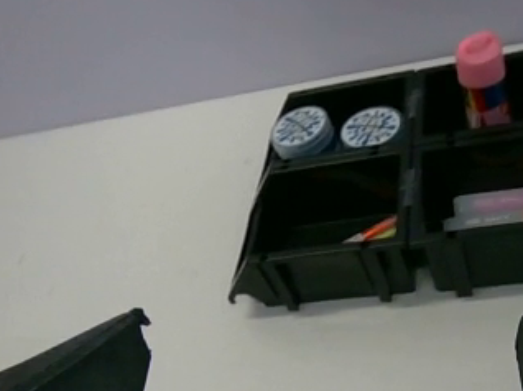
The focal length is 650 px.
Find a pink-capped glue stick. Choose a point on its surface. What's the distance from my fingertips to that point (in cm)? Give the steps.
Where the fingertips would meet: pixel (329, 329), depth: about 14.9 cm
Pink-capped glue stick: pixel (481, 58), depth: about 56.4 cm
Ahead = object depth - fingertip depth = 56.4 - 14.9 = 41.5 cm
Right of the fingertips: about 11.6 cm
Down from the fingertips: about -18.4 cm
Straight-line distance = sqrt(ahead^2 + right^2 + down^2) = sqrt(41.5^2 + 11.6^2 + (-18.4)^2) = 46.9 cm
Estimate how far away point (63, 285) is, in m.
0.72
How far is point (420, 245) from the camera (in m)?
0.52
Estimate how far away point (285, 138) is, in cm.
65.5
